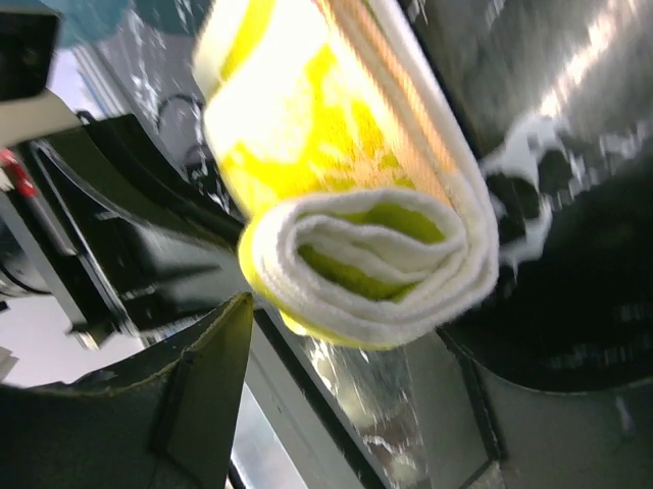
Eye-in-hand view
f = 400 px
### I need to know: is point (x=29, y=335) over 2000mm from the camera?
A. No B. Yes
A.

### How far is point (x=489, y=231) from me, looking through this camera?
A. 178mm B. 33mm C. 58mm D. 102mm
D.

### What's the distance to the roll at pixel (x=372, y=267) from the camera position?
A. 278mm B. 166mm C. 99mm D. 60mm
C.

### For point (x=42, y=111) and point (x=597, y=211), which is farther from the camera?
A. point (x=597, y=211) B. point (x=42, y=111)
B.

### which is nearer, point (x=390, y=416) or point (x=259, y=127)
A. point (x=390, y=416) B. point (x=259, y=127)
B.

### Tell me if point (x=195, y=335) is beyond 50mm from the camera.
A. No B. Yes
B.

